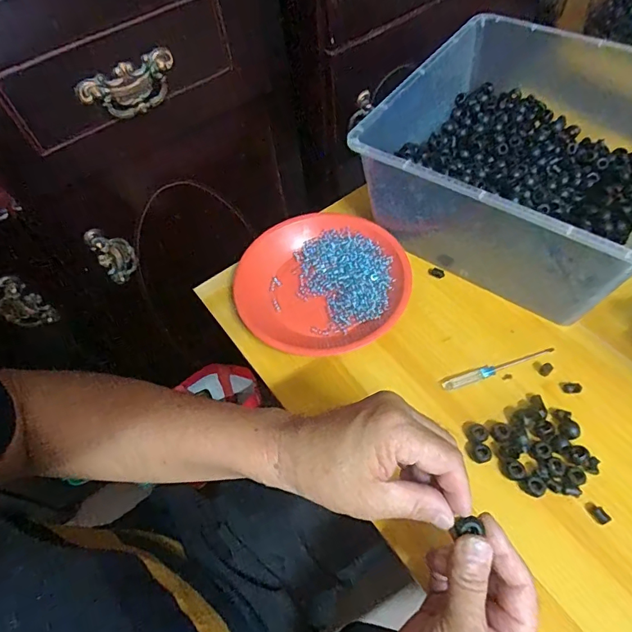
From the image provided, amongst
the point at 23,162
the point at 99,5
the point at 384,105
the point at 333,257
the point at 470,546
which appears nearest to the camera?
the point at 470,546

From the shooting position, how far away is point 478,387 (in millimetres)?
456

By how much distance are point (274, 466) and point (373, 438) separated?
0.072 m

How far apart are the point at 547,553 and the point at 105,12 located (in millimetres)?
588

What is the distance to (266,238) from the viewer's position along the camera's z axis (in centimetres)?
56.4

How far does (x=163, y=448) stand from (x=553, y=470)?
334 mm

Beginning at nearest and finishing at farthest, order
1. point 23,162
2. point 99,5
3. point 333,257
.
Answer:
point 99,5 → point 23,162 → point 333,257

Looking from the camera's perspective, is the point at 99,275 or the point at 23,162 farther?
the point at 99,275

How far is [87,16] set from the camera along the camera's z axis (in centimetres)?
37.7

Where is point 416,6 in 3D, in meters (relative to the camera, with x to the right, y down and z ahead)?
(0.118, -0.363, 0.529)

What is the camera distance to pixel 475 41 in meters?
0.600

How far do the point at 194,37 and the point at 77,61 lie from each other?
11.0 cm

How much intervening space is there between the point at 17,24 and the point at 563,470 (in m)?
0.586

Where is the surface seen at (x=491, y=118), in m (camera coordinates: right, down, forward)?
(0.239, -0.269, 0.613)

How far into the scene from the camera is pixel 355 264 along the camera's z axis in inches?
21.12

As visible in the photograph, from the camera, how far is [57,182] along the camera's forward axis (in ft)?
1.511

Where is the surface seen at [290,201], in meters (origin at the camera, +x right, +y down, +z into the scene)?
(-0.037, -0.168, 0.658)

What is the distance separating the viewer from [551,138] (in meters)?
0.594

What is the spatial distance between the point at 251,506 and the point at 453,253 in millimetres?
355

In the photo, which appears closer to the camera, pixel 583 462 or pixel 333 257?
pixel 583 462

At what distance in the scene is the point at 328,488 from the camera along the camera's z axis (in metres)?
0.292

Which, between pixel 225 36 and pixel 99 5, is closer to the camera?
pixel 99 5

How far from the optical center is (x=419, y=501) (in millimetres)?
296
